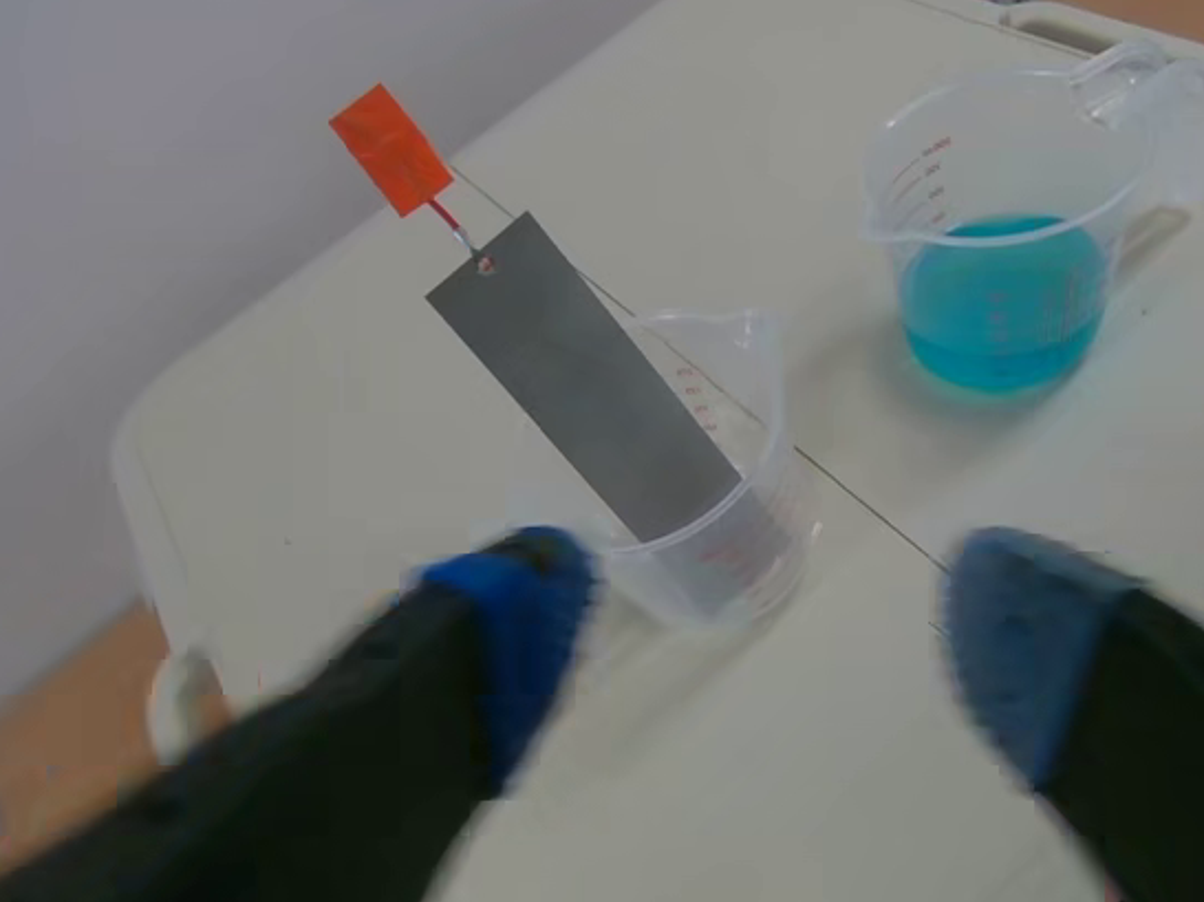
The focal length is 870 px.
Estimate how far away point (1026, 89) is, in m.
0.321
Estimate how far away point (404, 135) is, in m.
0.273
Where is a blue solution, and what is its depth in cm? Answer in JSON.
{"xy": [997, 318], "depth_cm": 31.9}
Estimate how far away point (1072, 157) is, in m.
0.325
